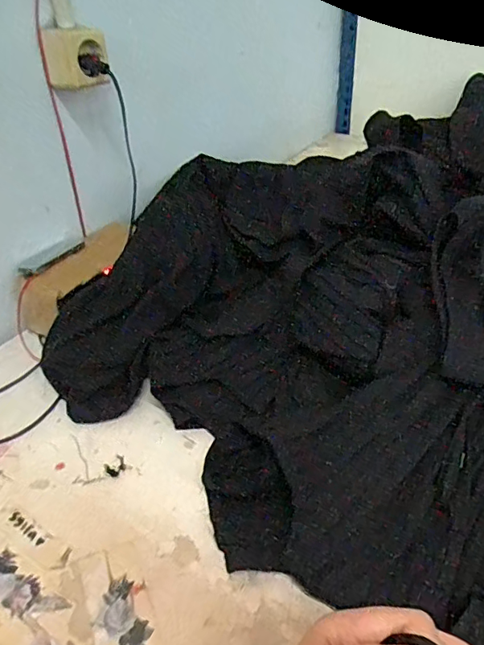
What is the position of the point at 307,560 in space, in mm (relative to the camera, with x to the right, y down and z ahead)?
(51, 187, 387)

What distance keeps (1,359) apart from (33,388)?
0.244ft

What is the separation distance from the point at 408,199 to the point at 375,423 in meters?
0.312

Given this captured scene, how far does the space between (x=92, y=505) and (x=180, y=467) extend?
0.277ft

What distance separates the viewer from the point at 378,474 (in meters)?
0.407

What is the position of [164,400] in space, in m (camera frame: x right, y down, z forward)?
(-0.082, 0.083, 0.520)

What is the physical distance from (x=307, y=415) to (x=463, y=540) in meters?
0.154

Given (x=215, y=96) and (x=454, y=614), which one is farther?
(x=215, y=96)

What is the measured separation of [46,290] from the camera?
0.597 metres

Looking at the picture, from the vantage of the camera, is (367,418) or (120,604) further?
(367,418)

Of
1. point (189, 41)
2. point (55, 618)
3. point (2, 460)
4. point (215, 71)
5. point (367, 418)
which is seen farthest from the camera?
point (215, 71)

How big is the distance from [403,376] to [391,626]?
28.1 cm

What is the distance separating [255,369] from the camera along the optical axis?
0.504m

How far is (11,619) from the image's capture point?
0.375 meters

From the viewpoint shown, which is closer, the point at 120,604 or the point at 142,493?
the point at 120,604

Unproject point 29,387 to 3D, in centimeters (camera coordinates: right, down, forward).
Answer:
(-23.9, 7.3, 55.4)

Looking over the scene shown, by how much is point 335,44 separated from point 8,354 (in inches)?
35.94

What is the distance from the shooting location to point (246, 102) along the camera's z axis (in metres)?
0.904

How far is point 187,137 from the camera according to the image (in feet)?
2.595

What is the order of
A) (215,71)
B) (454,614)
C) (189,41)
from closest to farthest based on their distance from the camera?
(454,614), (189,41), (215,71)

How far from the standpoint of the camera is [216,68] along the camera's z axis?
808mm

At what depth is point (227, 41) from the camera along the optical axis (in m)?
0.810

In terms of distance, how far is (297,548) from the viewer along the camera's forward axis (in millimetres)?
393
